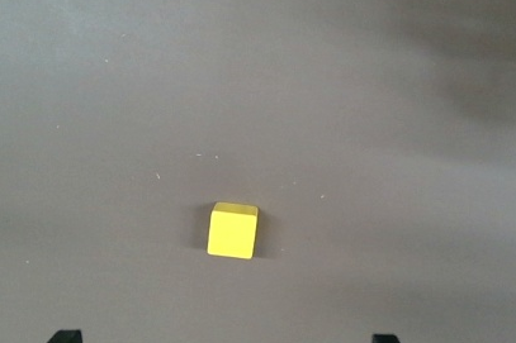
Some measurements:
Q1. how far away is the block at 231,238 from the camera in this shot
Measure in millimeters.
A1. It's roughly 535 mm from the lens.

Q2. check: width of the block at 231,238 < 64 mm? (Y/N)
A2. Y

